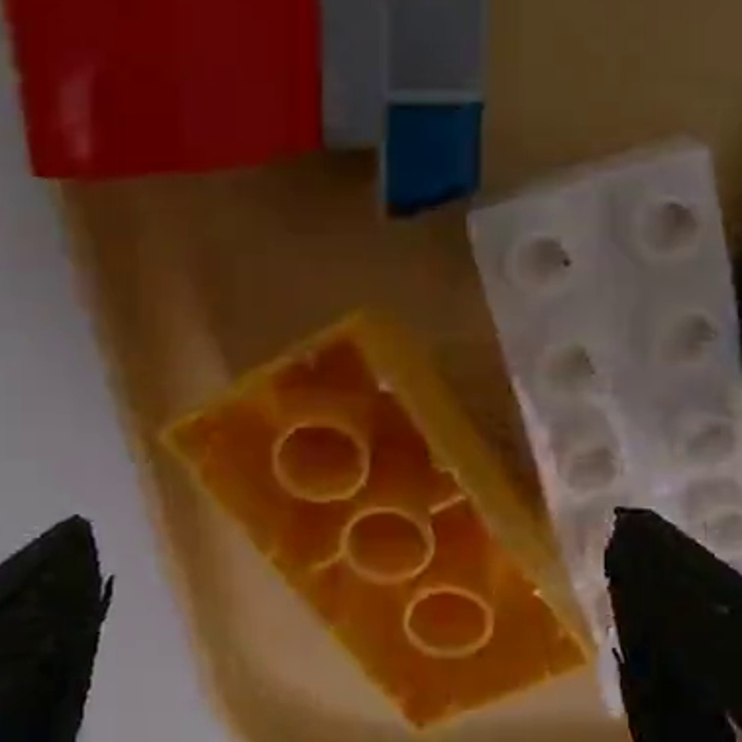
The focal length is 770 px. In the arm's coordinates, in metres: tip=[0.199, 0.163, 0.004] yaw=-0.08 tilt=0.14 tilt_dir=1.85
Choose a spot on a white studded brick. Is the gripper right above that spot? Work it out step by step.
White studded brick: pixel (633, 340)
Where the gripper would land: (362, 498)
Error right in the picture ~ 0.039 m
Error up in the picture ~ 0.020 m
Picture right, in the arm's axes = (cos(yaw), sin(yaw)) = (cos(-0.08), sin(-0.08)) = (0.997, -0.080)
Picture up, in the arm's axes = (-sin(yaw), cos(yaw)) = (0.080, 0.997)
Move = error right * picture right + error up * picture up = 0.039 * (0.997, -0.080) + 0.020 * (0.080, 0.997) = (0.040, 0.017) m
Goal = tip + move = (0.199, 0.163) + (0.040, 0.017) = (0.239, 0.180) m
Distance to move = sqrt(0.040**2 + 0.017**2) = 0.043 m
Lined up (within 0.02 m)? 0.043 >= 0.02, so no
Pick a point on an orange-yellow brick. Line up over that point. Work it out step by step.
Orange-yellow brick: pixel (358, 532)
Where the gripper would land: (362, 498)
Error right in the picture ~ 0.000 m
Error up in the picture ~ -0.008 m
Picture right, in the arm's axes = (cos(yaw), sin(yaw)) = (cos(-0.08), sin(-0.08)) = (0.997, -0.080)
Picture up, in the arm's axes = (-sin(yaw), cos(yaw)) = (0.080, 0.997)
Move = error right * picture right + error up * picture up = 0.000 * (0.997, -0.080) + (-0.008) * (0.080, 0.997) = (-0.001, -0.008) m
Goal = tip + move = (0.199, 0.163) + (-0.001, -0.008) = (0.198, 0.155) m
Distance to move = sqrt((-0.001)**2 + (-0.008)**2) = 0.008 m
Lined up already (within 0.02 m)? 0.008 < 0.02, so yes
